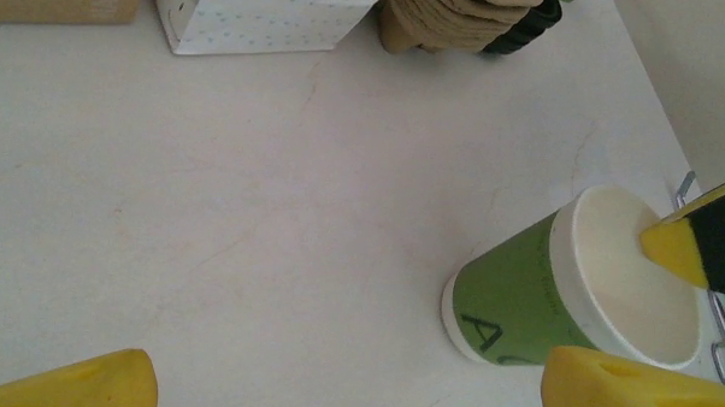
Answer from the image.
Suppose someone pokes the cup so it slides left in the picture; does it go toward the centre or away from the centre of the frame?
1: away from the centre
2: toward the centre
2
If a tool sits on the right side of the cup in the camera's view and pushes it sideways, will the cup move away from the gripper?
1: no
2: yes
1
